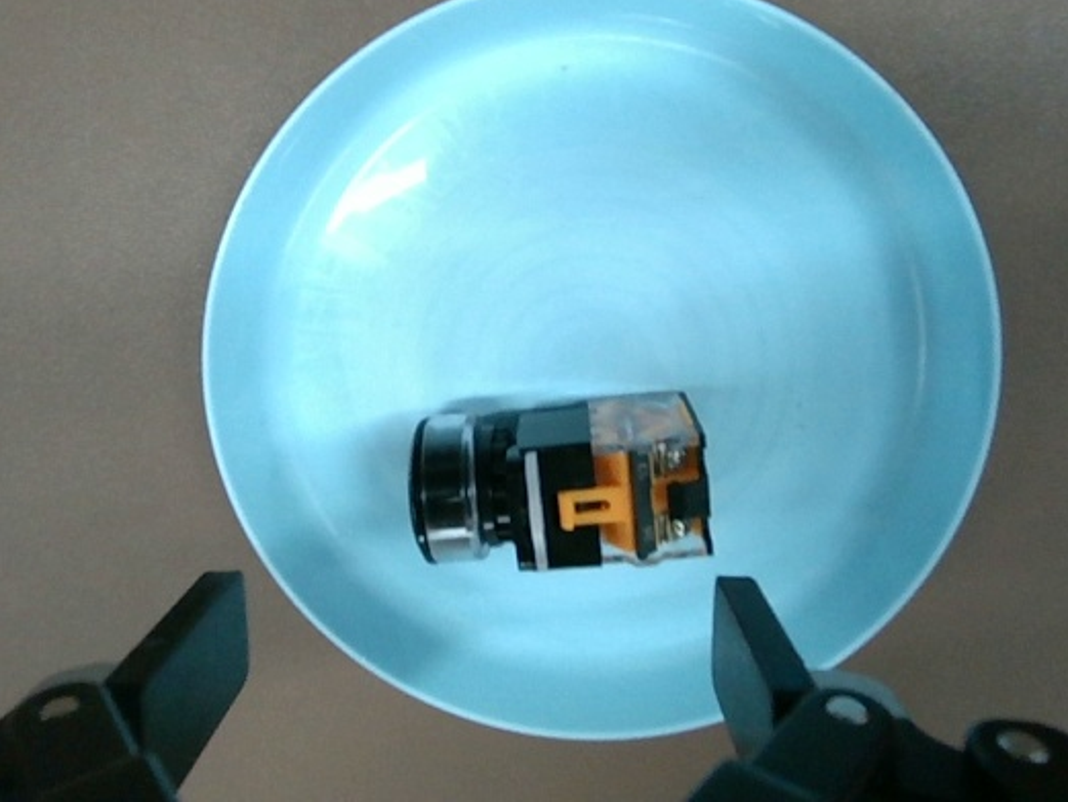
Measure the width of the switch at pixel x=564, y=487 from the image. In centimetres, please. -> 3.8cm or so.
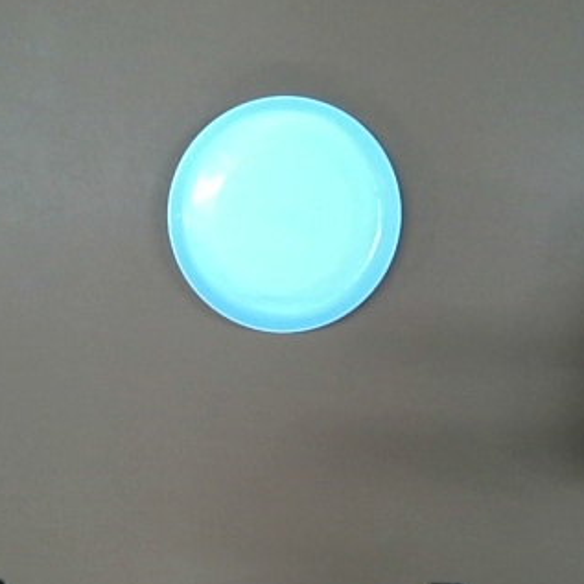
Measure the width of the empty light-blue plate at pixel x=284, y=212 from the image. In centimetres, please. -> 18.5cm or so.
